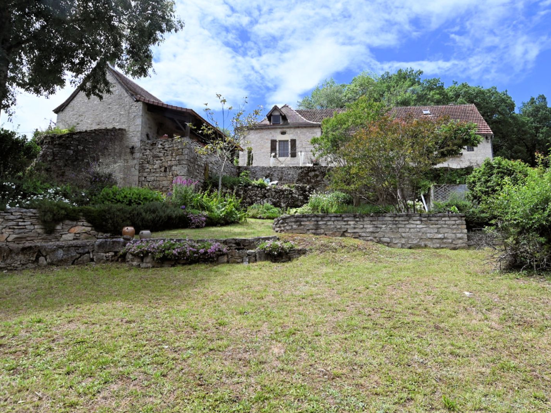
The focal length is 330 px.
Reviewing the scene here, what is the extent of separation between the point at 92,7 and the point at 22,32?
2215mm

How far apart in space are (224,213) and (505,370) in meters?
9.15

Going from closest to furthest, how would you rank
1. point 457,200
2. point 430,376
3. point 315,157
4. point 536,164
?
point 430,376 → point 457,200 → point 315,157 → point 536,164

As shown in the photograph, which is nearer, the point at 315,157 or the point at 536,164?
the point at 315,157

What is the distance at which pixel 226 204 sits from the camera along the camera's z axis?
37.9 ft

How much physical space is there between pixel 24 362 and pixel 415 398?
3309mm

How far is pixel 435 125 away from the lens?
36.2 feet

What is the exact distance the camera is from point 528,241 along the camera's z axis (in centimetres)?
586

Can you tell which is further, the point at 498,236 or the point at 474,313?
the point at 498,236

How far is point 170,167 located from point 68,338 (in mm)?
11046

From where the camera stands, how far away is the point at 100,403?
2.38m

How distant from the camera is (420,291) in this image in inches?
192

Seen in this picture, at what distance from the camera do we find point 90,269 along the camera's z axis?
6918 mm

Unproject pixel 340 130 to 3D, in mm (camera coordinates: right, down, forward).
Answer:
(3272, -3727, 16005)

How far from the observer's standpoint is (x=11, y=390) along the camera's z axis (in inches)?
101

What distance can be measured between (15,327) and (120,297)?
1.26 metres

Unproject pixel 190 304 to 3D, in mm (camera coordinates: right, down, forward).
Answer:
(-1151, 1348, 4518)

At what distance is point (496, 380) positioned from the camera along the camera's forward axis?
2525 mm

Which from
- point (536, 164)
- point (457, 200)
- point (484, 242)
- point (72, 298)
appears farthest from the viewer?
point (536, 164)

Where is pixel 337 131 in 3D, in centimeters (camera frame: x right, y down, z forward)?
(313, -372, 1616)

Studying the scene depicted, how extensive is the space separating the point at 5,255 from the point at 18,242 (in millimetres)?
1701

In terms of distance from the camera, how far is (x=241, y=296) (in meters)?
4.82
